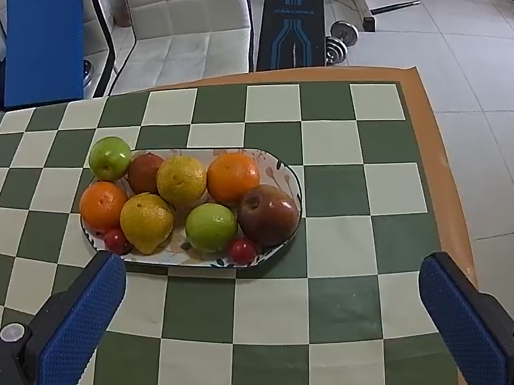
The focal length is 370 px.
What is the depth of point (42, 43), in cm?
94.6
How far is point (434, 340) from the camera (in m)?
0.334
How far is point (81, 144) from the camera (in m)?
0.523
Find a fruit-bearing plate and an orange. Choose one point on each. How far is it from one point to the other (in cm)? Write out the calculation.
Fruit-bearing plate: pixel (176, 252), depth ≈ 40.4 cm
Orange: pixel (232, 174), depth ≈ 41.2 cm
Offset in the image plane ≈ 11.2 cm
Depth offset = 41.2 − 40.4 = 0.8 cm
Total distance = √(offset in the image plane² + depth offset²) = √(11.2² + 0.8²) = 11.2 cm
